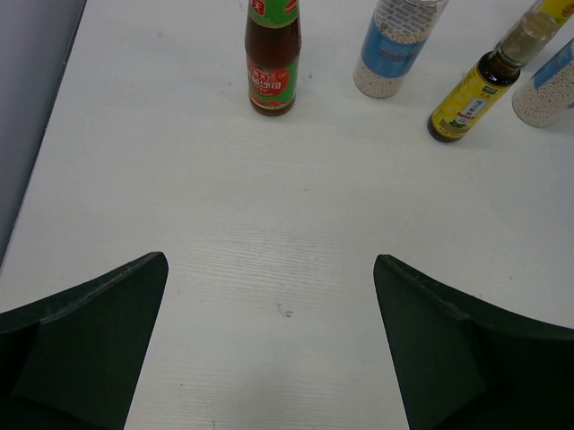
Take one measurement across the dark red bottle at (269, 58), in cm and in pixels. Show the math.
Real size ≈ 4.8 cm
Edge pixels: (246, 58), (299, 58)
Apparent size = 299 − 246 = 53 px
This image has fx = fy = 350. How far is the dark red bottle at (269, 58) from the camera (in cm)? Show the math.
Distance = focal length × real size ÷ apparent size = 350 × 4.8 ÷ 53 = 31.7 cm
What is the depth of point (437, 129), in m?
0.379
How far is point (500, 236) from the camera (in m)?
0.366
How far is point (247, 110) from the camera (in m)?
0.395
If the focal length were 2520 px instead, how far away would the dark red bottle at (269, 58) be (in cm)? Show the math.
Distance = focal length × real size ÷ apparent size = 2520 × 4.8 ÷ 53 = 228.2 cm
